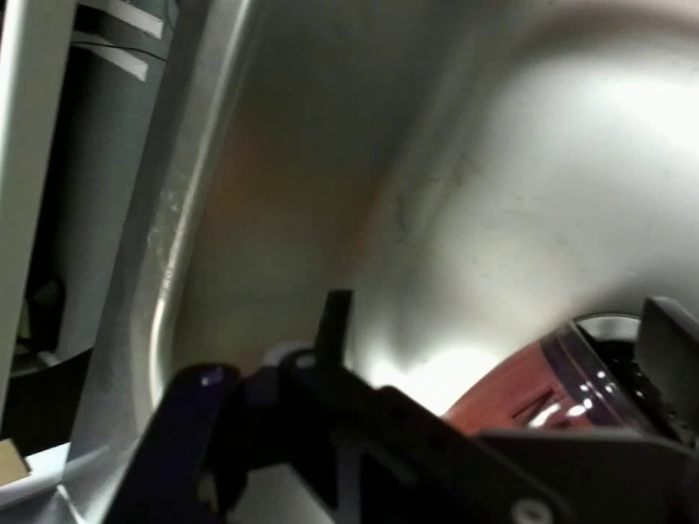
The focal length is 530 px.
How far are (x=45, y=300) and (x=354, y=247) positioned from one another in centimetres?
202.4

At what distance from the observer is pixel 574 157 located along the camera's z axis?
0.291 m

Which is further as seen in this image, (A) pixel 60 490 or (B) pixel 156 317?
(A) pixel 60 490

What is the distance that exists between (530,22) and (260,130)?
0.524ft

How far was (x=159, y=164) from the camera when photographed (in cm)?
27.3

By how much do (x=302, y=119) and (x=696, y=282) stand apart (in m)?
0.221

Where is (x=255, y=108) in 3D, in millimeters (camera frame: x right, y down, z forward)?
(-45, -74, 261)

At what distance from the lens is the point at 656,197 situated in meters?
0.269

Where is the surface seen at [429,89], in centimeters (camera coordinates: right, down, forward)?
(4.8, -10.4, 31.7)

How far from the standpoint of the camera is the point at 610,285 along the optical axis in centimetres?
28.7

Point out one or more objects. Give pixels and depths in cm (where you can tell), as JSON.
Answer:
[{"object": "mug", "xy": [520, 388]}, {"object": "sink", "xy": [571, 182], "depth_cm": 29.3}]

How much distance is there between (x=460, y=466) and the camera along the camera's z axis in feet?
0.256

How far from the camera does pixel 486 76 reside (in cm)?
30.8

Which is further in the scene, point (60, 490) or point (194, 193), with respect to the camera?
point (60, 490)

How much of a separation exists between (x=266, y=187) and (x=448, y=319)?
0.470 ft

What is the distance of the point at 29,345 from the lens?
6.860ft

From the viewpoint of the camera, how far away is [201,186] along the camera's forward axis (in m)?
0.264

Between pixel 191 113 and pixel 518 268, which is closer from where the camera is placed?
pixel 191 113
